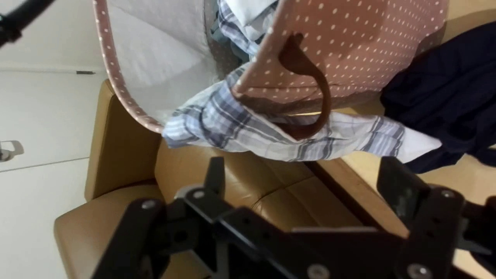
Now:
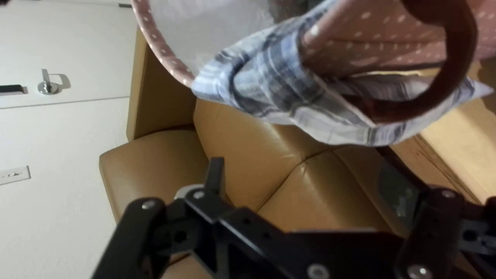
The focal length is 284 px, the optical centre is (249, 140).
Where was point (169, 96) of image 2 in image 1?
[129, 152]
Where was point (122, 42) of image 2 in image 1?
[79, 106]
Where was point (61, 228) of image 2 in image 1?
out of view
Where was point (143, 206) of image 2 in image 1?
on the gripper
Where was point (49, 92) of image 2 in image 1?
[1, 159]
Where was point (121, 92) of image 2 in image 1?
[77, 153]
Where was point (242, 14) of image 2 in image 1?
[194, 80]
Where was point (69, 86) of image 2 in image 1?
[21, 152]
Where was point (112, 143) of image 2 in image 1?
[67, 207]
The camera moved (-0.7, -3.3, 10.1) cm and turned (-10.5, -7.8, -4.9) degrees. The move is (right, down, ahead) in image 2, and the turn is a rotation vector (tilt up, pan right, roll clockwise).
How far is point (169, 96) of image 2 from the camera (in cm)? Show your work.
Same point in image 1: (129, 152)
Lens distortion: small
Without the rotation = (129, 152) rotated by (10.5, 7.8, 4.9) degrees = (173, 92)
Shift in x = 173 - 169 = 4 px, too small to triangulate
Estimated depth ≈ 120.6 cm
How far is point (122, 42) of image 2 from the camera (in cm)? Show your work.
Same point in image 1: (79, 106)
Lens distortion: small
Without the rotation = (79, 106) rotated by (10.5, 7.8, 4.9) degrees = (128, 43)
Shift in x = 128 - 122 = 6 px, too small to triangulate
Estimated depth ≈ 200.0 cm
